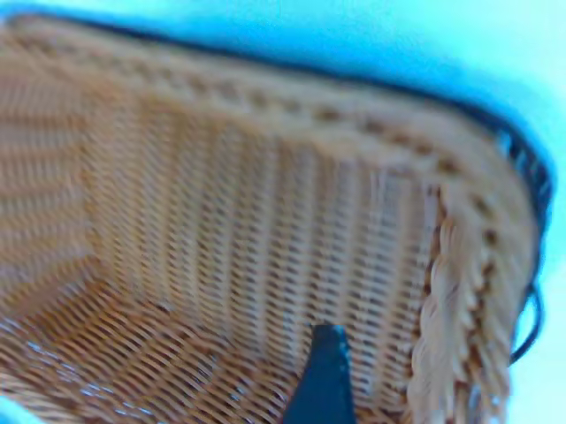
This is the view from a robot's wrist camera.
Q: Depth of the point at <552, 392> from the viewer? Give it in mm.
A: It's 301 mm away.
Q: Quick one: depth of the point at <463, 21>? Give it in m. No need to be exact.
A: 0.27 m.
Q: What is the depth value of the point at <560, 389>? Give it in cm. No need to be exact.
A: Close to 30 cm.
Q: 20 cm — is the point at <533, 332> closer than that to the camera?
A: No.
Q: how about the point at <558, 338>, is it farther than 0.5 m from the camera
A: No.
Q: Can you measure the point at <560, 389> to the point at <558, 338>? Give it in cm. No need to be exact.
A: About 3 cm, straight-line.
